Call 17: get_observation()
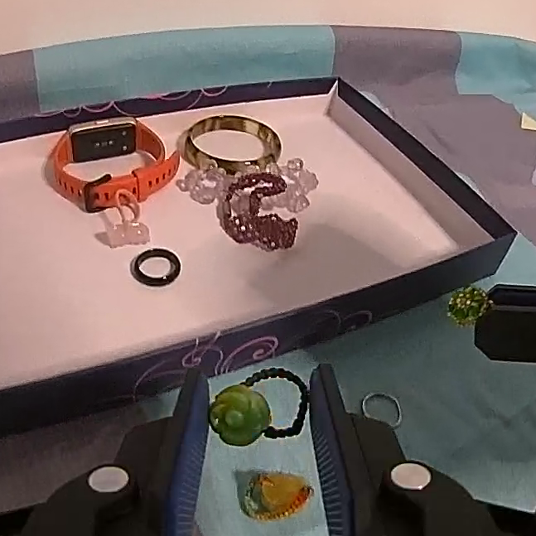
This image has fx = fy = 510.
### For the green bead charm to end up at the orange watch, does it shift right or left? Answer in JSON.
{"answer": "left"}

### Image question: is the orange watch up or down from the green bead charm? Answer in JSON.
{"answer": "up"}

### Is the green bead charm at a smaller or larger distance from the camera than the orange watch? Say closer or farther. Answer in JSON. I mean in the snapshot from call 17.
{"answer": "closer"}

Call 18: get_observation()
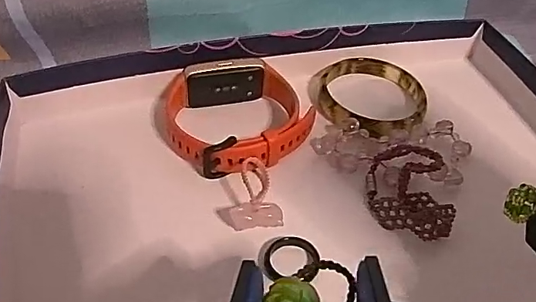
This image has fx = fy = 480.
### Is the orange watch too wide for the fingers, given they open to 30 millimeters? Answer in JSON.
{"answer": true}

